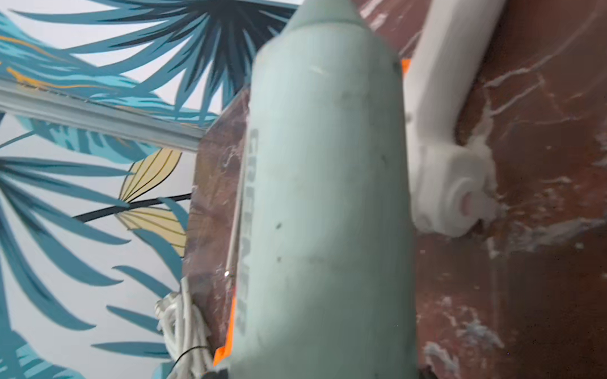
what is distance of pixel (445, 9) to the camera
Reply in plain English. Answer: From the viewpoint of this photo, pixel (445, 9) is 13.8 cm away.
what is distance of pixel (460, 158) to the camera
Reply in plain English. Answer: From the viewpoint of this photo, pixel (460, 158) is 13.0 cm away.
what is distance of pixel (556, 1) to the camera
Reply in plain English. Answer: From the viewpoint of this photo, pixel (556, 1) is 12.5 cm away.
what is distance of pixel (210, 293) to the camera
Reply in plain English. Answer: From the viewpoint of this photo, pixel (210, 293) is 40.5 cm away.
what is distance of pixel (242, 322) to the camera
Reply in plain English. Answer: From the viewpoint of this photo, pixel (242, 322) is 8.4 cm away.
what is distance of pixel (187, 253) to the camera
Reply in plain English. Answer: From the viewpoint of this photo, pixel (187, 253) is 51.8 cm away.
